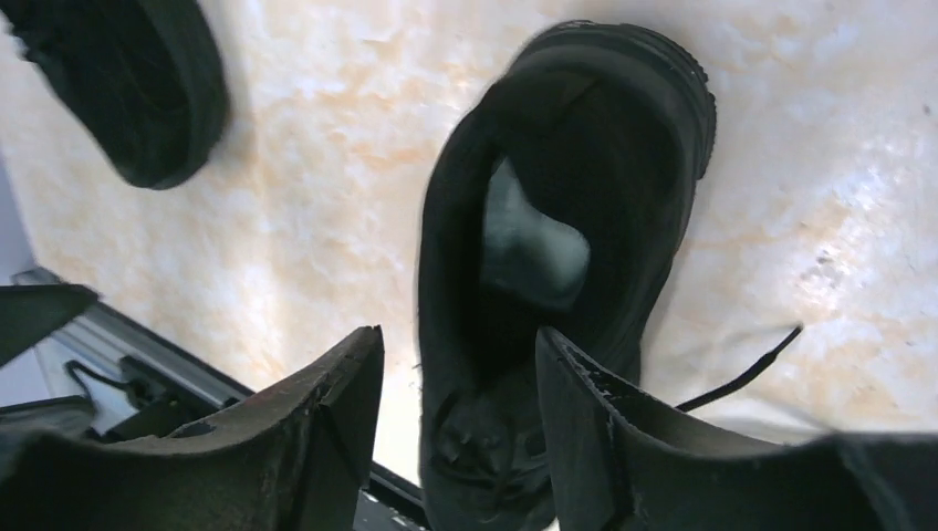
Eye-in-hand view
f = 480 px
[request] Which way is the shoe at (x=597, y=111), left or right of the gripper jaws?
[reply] Right
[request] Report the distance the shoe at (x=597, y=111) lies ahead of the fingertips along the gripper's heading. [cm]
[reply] ~4.9 centimeters
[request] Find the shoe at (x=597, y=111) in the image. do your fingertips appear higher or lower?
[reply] Lower
